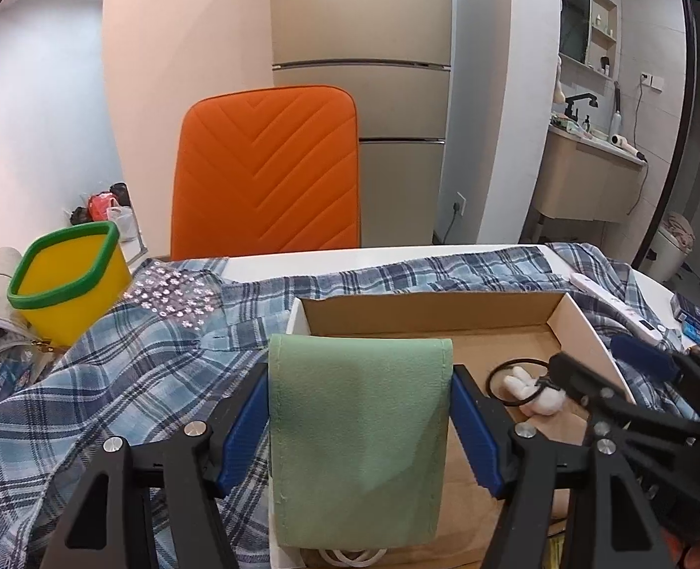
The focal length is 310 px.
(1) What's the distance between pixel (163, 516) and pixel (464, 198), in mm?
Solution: It's about 1443 millimeters.
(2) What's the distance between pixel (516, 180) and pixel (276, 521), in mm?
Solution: It's about 1299 millimeters.
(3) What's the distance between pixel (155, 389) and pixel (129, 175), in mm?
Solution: It's about 1625 millimeters.
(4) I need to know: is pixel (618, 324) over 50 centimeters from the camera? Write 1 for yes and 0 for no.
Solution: 0
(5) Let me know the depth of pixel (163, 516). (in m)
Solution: Maybe 0.115 meters.
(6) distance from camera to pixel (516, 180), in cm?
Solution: Pixel (516, 180) sits about 105.5 centimeters away.
